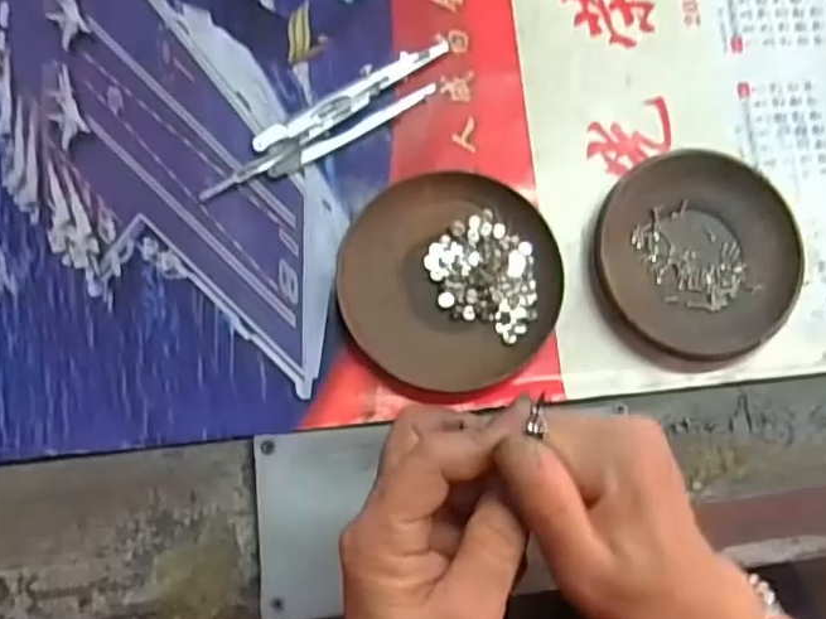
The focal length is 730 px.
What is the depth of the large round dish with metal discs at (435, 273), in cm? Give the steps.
Endpoints: (335, 286), (564, 286)
Actual size ≈ 12.2 cm
Size in pixels = 564 − 335 = 229 px
Depth = focal length × actual size / size in pixels = 730 × 12.2 / 229 = 38.9 cm
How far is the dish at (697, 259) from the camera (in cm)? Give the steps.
Endpoints: (700, 150), (701, 368)
Actual size ≈ 12.0 cm
Size in pixels = √((701 − 700)² + (368 − 150)²) = 218 px
Depth = focal length × actual size / size in pixels = 730 × 12.0 / 218 = 40.2 cm
